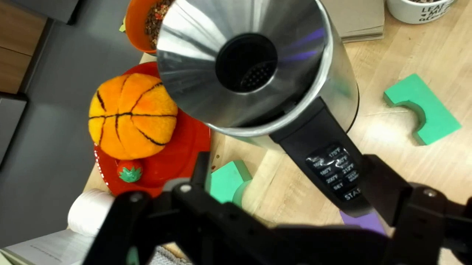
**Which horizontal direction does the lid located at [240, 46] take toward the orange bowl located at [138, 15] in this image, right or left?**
Left

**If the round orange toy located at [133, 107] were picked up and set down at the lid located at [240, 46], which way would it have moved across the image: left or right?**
Right

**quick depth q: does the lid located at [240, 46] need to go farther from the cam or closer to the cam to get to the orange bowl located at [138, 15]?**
Farther

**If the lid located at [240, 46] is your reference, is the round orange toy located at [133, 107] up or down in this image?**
Down

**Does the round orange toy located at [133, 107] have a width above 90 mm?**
Yep

